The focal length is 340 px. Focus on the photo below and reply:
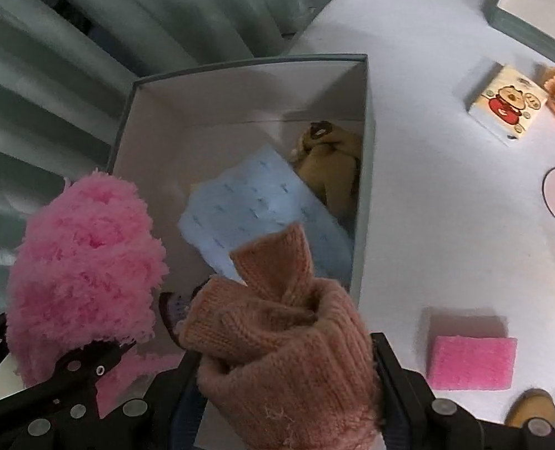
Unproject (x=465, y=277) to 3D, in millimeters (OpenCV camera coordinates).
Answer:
(153, 40, 245)

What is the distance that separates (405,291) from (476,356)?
8.0cm

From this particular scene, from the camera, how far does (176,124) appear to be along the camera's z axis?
33.7cm

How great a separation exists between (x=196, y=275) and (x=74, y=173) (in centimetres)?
50.6

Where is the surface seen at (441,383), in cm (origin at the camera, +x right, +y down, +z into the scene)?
(12.4, 11.8, 21.6)

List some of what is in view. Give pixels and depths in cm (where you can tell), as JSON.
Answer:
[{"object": "peach knitted glove", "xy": [291, 366], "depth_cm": 7.7}, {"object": "blue cloth", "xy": [253, 205], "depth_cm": 26.9}, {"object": "open grey box", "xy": [360, 111]}]

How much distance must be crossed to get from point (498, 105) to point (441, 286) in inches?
6.70

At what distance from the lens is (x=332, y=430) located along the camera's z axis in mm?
76

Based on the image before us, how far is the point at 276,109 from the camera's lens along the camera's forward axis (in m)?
0.301

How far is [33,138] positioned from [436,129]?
25.90 inches

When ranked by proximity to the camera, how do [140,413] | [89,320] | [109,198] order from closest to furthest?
[140,413] → [89,320] → [109,198]

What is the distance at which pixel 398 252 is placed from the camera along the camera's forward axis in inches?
10.52

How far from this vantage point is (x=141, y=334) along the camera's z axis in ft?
0.492

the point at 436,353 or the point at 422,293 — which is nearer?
the point at 436,353

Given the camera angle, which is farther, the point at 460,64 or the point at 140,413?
the point at 460,64

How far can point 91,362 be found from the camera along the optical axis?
0.123 meters

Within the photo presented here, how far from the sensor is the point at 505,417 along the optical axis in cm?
20.5

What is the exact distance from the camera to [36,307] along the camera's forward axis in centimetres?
12.1
